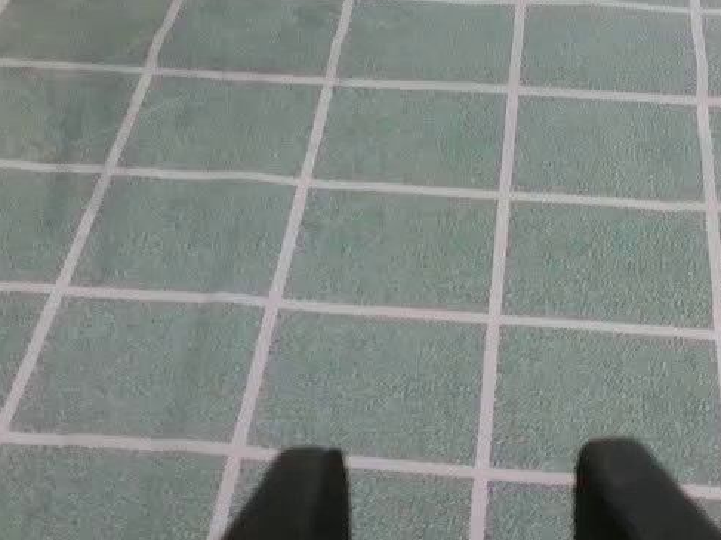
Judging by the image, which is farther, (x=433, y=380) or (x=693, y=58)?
(x=693, y=58)

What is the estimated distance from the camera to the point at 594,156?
331mm

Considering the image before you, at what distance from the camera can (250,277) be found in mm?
307

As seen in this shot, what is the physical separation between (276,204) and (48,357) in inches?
2.58

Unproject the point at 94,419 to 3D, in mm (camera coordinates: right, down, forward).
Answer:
(-55, 31, 280)

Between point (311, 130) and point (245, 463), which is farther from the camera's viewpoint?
point (311, 130)

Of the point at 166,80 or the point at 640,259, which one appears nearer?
the point at 640,259

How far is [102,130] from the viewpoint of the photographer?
347mm

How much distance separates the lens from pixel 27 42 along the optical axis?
14.77 inches

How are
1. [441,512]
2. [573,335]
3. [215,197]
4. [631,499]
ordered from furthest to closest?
[215,197], [573,335], [441,512], [631,499]

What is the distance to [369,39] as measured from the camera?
0.37 metres

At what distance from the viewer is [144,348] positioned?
0.961 feet

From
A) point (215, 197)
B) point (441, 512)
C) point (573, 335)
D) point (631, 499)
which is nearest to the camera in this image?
point (631, 499)

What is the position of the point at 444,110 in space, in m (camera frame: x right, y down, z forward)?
(0.022, -0.042, 0.346)

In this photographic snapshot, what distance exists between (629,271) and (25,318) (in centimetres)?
13.5

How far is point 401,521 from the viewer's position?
0.848 ft

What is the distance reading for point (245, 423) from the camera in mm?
277

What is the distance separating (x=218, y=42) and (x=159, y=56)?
0.055 ft

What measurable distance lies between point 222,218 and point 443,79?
0.248ft

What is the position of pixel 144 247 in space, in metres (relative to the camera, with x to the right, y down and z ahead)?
(-0.050, -0.005, 0.315)

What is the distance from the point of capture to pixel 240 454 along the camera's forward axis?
10.68 inches

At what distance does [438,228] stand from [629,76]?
3.05 inches

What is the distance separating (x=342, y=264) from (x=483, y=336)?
39 millimetres
